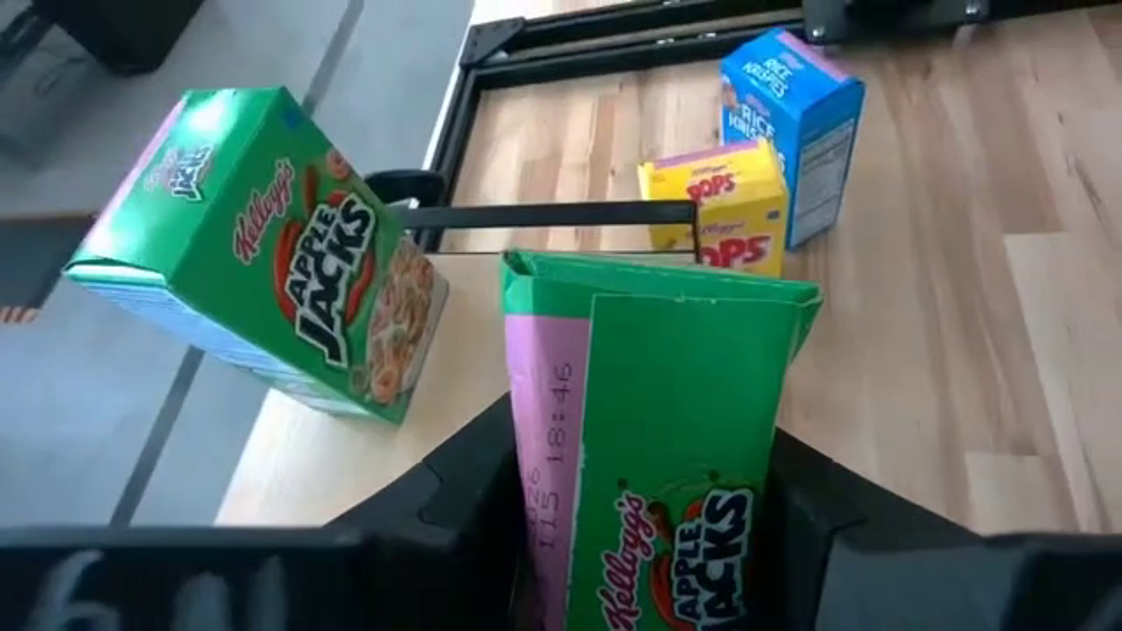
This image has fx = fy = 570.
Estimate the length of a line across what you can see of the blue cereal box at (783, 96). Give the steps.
True size ≈ 10.9 cm
Endpoints: (750, 42), (841, 192)
Apparent size = √((841 − 750)² + (192 − 42)²) = 175 px
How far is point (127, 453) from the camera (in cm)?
164.4
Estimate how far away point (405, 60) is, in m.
2.18
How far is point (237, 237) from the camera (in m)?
0.16
